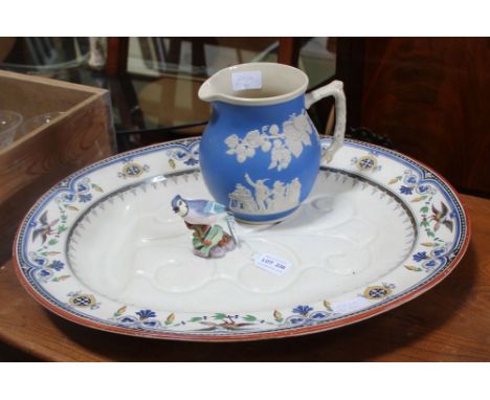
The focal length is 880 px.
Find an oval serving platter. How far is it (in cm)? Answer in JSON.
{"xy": [234, 298], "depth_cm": 92.8}
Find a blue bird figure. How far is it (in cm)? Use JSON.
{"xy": [198, 210], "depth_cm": 96.2}
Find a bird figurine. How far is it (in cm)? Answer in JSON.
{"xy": [206, 226], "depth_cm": 97.3}
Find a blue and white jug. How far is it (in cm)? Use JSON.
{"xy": [264, 138], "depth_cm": 96.4}
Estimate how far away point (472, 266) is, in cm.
99.3
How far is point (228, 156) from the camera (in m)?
0.974
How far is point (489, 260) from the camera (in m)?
0.999
